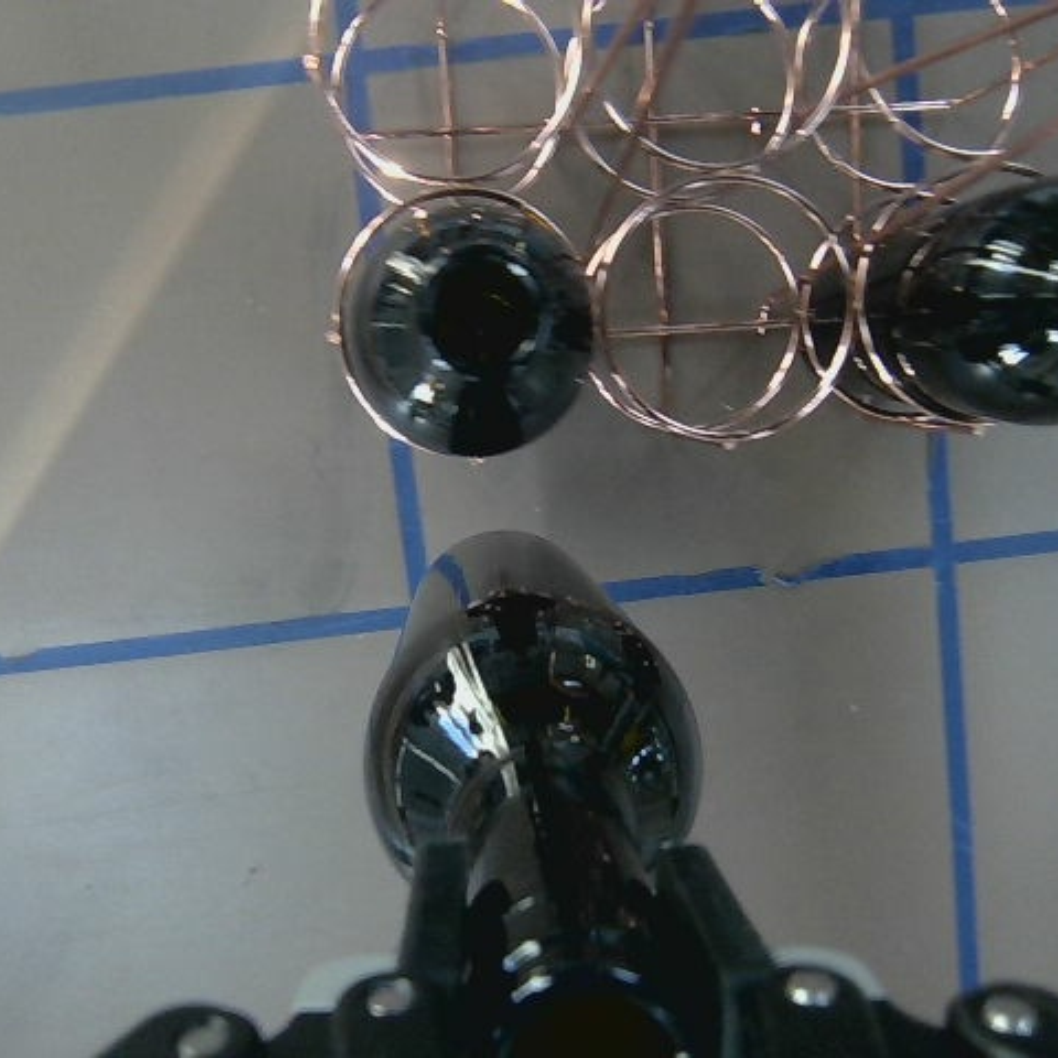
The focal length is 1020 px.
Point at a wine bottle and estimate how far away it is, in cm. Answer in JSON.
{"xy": [1028, 307], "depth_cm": 28.2}
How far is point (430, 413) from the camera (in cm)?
28.6
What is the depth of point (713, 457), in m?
0.454
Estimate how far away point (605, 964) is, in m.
0.117
